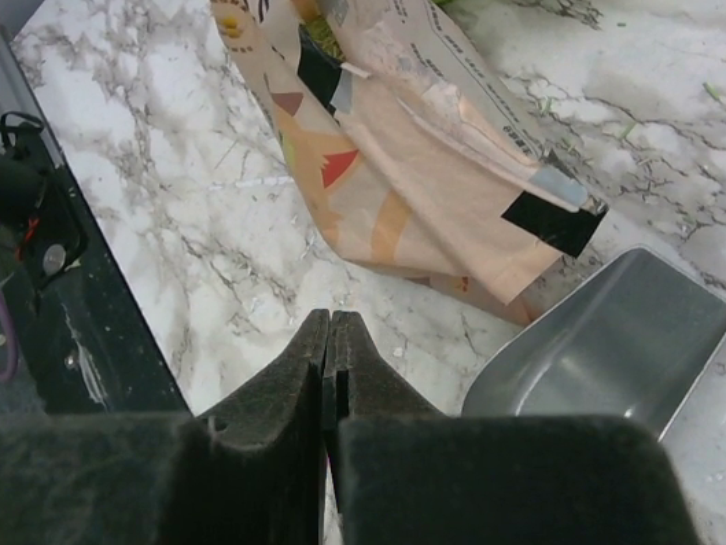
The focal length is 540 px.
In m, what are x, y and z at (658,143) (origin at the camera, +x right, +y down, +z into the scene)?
(0.164, -0.071, 0.296)

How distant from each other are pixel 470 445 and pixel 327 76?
0.17 m

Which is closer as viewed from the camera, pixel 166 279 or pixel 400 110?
pixel 400 110

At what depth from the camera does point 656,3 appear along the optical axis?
0.31 meters

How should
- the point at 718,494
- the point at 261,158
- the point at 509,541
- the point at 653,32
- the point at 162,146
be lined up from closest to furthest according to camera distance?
the point at 509,541 < the point at 718,494 < the point at 653,32 < the point at 261,158 < the point at 162,146

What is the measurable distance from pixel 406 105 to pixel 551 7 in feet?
0.76

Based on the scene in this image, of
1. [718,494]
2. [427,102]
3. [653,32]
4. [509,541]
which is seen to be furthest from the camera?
[653,32]

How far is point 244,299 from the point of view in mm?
396

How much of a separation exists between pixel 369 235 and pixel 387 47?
89mm

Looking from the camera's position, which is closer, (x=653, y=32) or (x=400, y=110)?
(x=400, y=110)

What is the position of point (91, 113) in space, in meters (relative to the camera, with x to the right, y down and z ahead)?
(-0.273, -0.160, 0.531)

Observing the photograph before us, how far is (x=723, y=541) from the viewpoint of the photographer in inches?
9.80

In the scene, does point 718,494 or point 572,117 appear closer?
point 718,494

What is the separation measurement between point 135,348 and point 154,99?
9.02 inches

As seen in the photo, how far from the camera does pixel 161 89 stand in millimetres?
491

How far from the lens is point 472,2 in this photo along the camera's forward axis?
0.37 meters

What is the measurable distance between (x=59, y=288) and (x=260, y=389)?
18.71 inches

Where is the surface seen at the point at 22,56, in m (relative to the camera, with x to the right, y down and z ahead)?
(-0.400, -0.253, 0.616)

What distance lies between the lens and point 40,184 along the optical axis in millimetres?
513

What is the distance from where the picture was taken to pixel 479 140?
16.6 centimetres

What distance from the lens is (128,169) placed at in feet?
1.60

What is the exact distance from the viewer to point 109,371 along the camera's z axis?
0.44 meters

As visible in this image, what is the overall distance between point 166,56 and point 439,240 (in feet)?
1.38
